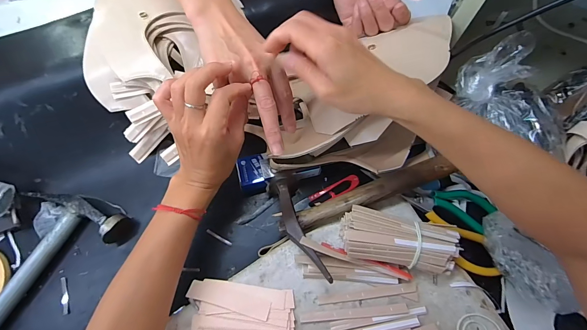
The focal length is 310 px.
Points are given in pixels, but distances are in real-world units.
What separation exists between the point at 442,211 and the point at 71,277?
44.7 centimetres

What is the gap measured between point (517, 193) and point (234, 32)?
0.304 metres

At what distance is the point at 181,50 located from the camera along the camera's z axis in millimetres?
393

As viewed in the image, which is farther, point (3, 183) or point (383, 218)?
point (3, 183)

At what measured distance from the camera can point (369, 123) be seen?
36.9cm

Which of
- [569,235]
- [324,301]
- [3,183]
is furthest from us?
[3,183]

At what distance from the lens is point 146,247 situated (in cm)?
28.3

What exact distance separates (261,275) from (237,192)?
0.115m

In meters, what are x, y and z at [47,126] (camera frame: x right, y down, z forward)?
(-0.306, -0.047, 0.384)

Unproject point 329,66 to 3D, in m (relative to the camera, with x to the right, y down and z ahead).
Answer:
(0.031, -0.084, 0.261)

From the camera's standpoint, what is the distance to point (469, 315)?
33.1 cm

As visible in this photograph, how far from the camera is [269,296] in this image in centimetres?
32.8

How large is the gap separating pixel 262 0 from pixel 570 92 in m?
0.424

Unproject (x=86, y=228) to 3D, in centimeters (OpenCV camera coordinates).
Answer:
(-25.4, 7.8, 37.9)

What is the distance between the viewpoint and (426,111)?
261 mm

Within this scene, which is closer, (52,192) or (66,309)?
(66,309)

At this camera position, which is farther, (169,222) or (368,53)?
(169,222)

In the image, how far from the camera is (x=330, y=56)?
0.258m

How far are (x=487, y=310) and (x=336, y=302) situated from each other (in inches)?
6.42

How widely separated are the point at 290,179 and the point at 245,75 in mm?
136

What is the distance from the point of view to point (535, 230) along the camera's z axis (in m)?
0.264

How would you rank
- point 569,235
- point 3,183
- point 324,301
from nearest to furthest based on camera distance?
point 569,235, point 324,301, point 3,183

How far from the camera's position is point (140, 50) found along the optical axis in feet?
1.198
